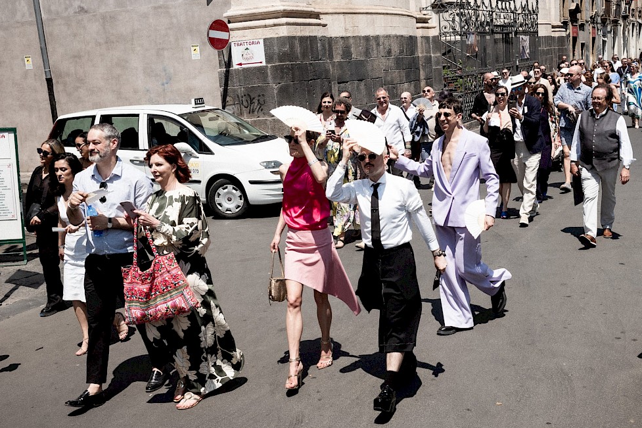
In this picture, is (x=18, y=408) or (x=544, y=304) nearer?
(x=18, y=408)

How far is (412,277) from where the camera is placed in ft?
15.5

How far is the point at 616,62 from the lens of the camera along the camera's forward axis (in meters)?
27.8

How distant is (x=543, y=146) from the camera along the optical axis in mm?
10330

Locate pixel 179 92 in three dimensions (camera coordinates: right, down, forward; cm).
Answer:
(-328, -281, 1732)

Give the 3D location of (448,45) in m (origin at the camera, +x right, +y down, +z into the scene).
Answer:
(4.00, -5.28, 23.54)

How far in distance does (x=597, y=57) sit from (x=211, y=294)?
169 ft

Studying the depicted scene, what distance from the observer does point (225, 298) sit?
7392mm

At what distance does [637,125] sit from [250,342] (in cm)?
1774

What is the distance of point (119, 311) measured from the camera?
7.14 meters

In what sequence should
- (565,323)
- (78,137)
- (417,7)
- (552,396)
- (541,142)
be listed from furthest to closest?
(417,7) > (541,142) > (78,137) > (565,323) > (552,396)

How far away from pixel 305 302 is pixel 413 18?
16281mm

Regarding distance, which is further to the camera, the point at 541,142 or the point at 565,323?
the point at 541,142

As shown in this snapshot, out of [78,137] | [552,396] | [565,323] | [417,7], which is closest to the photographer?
[552,396]

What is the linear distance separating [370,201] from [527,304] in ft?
7.87

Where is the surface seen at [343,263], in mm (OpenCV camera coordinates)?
(254, 552, 8296)

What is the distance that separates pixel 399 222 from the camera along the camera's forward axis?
15.5 ft

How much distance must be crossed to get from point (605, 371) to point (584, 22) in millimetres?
46446

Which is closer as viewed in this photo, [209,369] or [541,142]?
[209,369]

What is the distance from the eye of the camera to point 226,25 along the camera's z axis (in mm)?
15592

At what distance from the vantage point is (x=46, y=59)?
15350mm

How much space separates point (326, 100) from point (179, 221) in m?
4.79

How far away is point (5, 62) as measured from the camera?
19176 mm
